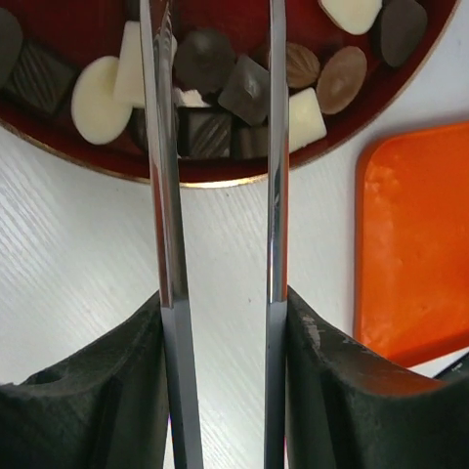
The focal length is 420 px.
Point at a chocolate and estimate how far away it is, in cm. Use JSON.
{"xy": [344, 72], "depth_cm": 22.6}
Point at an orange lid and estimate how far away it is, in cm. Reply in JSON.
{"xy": [461, 181], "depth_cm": 30.0}
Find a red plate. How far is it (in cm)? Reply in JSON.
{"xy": [76, 26], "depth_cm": 19.2}
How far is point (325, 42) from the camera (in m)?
0.229
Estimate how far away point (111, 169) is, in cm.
19.7
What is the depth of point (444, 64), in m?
0.268
